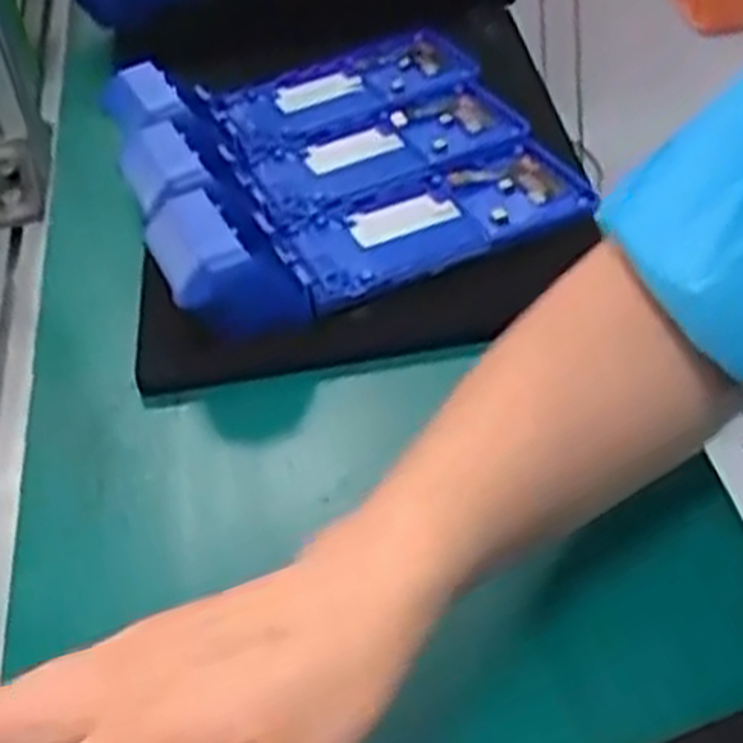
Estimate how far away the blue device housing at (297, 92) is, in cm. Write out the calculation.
Edge pixels: (112, 116), (480, 71)
True size ≈ 22.1 cm
Size in pixels = √((480 - 112)² + (116 - 71)²) = 371 px
Focal length ≈ 1110 px
Depth = focal length · true size / size in pixels = 1110 · 22.1 / 371 = 66.1 cm
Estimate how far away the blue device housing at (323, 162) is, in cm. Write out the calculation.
Edge pixels: (123, 172), (526, 131)
True size ≈ 22.3 cm
Size in pixels = √((526 - 123)² + (172 - 131)²) = 405 px
Depth = focal length · true size / size in pixels = 1110 · 22.3 / 405 = 61.1 cm
